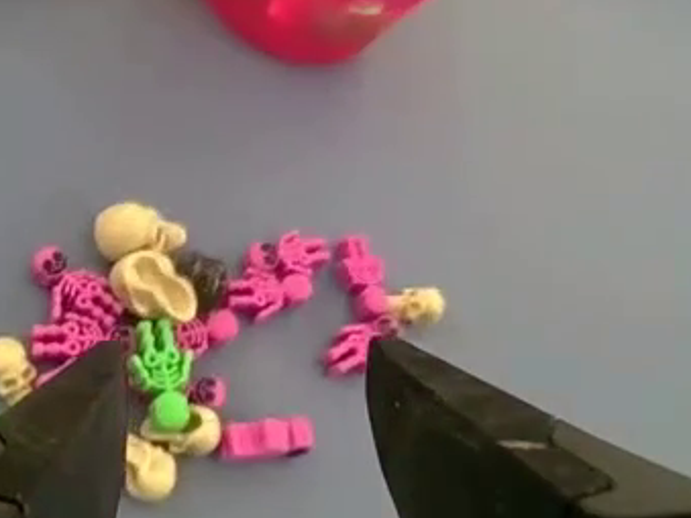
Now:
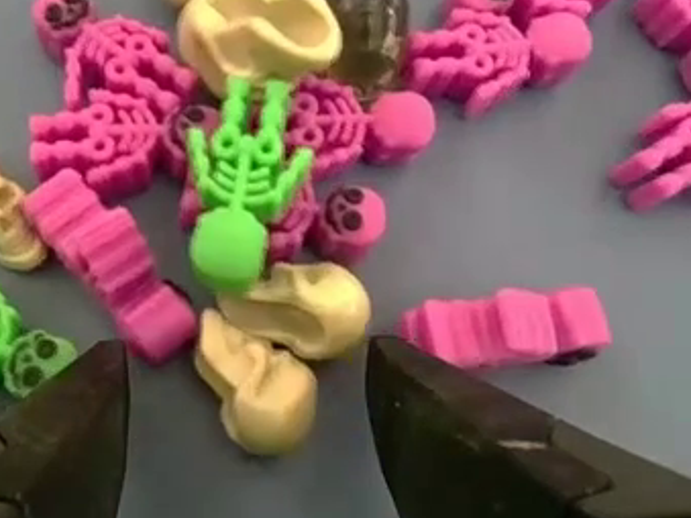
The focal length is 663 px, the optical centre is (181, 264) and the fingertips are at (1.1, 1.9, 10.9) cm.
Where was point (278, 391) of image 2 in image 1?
[161, 470]
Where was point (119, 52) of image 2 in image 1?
[83, 290]
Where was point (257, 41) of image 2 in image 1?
[157, 304]
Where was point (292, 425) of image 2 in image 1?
[167, 486]
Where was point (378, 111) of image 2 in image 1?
[211, 324]
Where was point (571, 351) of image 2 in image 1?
[295, 450]
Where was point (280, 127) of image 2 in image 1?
[174, 343]
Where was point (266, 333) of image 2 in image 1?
[155, 441]
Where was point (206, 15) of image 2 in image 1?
[130, 274]
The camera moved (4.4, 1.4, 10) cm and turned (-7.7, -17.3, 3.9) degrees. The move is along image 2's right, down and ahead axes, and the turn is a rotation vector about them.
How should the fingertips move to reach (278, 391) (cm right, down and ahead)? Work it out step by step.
Same point in image 1: (161, 470)
Lens distortion: small
Without the rotation = (161, 470) rotated by (7.7, 17.3, -3.9) degrees = (375, 375)
Parallax in x = 375 - 278 = 97 px
Pixels from centre = 375 - 181 = 194 px
Depth = (focal length * move right - pixels from centre * move ahead) / parallax = (663 * 4.4 - 194 * 10) / 97 = (2917.2 - 1940) / 97 = 977.2 / 97 = 10.1 cm
Right of the camera = (x - centre x) * depth / focal length = (278 - 181) * 10.1 / 663 = 1.5 cm
Down from the camera = (y - centre y) * depth / focal length = (391 - 264) * 10.1 / 663 = 1.9 cm
Offset = (right, down, depth) - fingertips = (1.5, 1.9, 10.1) - (1.1, 1.9, 10.9) = (0.4, 0.0, -0.8) cm
Would the fingertips close on that exact spot? yes
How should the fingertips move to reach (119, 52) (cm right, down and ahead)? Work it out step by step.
Same point in image 1: (83, 290)
Lens distortion: small
Without the rotation = (83, 290) rotated by (7.7, 17.3, -3.9) degrees = (284, 200)
Parallax in x = 284 - 119 = 165 px
Pixels from centre = 284 - 181 = 103 px
Depth = (focal length * move right - pixels from centre * move ahead) / parallax = (663 * 4.4 - 103 * 10) / 165 = (2917.2 - 1030) / 165 = 1887.2 / 165 = 11.4 cm
Right of the camera = (x - centre x) * depth / focal length = (119 - 181) * 11.4 / 663 = -1.1 cm
Down from the camera = (y - centre y) * depth / focal length = (52 - 264) * 11.4 / 663 = -3.6 cm
Offset = (right, down, depth) - fingertips = (-1.1, -3.6, 11.4) - (1.1, 1.9, 10.9) = (-2.2, -5.5, 0.5) cm
Would the fingertips close on that exact spot? no
